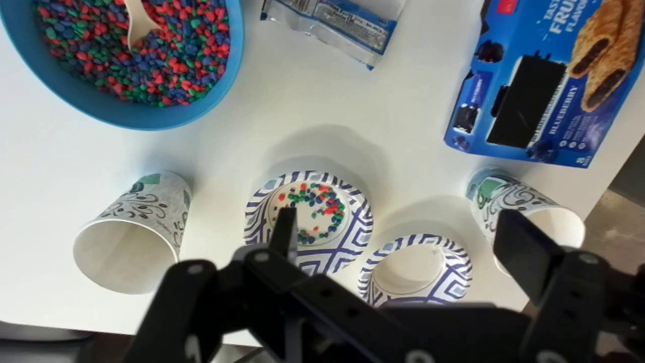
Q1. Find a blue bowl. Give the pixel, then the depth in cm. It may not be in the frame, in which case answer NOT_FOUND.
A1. 146,115, 33 centimeters

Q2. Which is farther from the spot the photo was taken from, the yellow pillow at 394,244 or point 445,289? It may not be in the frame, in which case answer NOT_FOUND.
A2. NOT_FOUND

